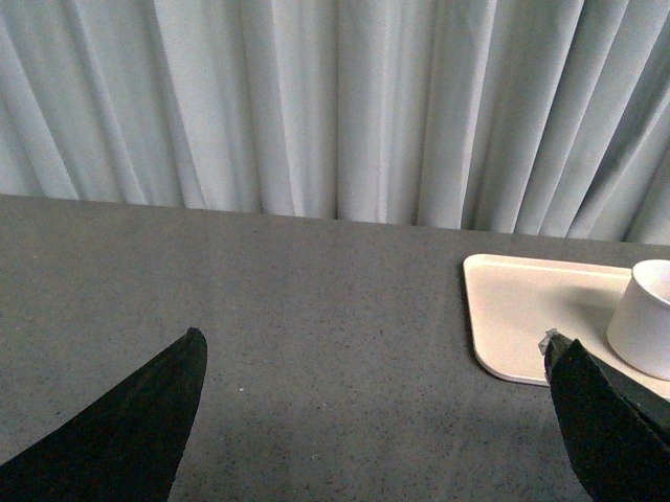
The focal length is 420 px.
Q: Along the viewing direction, how far away is the point at (485, 83)? Answer in mm. Answer in JSON.
A: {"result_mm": 553}
Q: Compare the depth of the point at (378, 421) and the point at (518, 331); which is closer to the camera? Answer in JSON.
A: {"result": "point at (378, 421)"}
Q: Which object has the greater depth, the point at (595, 424) or the point at (147, 82)? Answer in JSON.
A: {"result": "point at (147, 82)"}
Q: Is the point at (449, 46) nearer than 800 millimetres to the camera or not? Answer in JSON.
A: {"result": true}
Q: What's the distance to the point at (282, 405) from the camera position? Answer in mm. Answer in JSON.
A: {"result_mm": 374}
